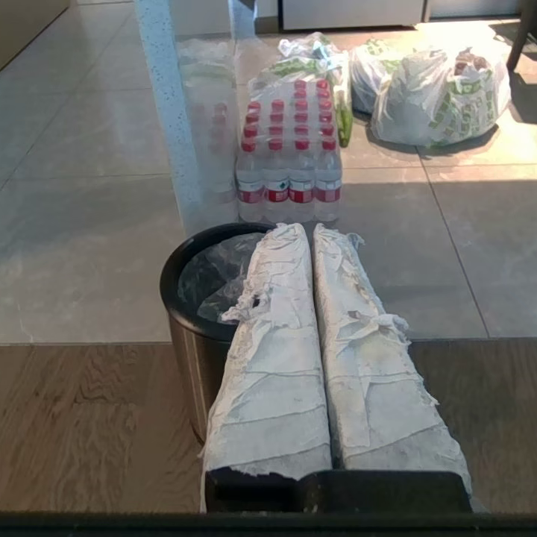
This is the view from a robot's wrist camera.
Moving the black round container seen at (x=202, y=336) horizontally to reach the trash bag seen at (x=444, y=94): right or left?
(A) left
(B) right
B
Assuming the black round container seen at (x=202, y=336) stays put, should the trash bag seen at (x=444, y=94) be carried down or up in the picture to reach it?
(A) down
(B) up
A
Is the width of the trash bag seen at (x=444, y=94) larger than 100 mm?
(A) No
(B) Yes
B
